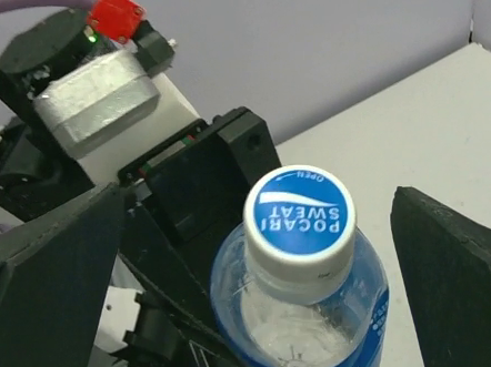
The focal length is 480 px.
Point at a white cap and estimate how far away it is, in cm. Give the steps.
Location: (299, 218)
Endpoints: (299, 165), (299, 303)
Size in the image = 303 − 165 = 138 px
Physical size ≈ 3.8 cm
Depth = focal length × physical size / size in the image = 480 × 3.8 / 138 = 13.2 cm
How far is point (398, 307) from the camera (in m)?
0.665
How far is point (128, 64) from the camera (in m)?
0.189
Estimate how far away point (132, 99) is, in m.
0.189
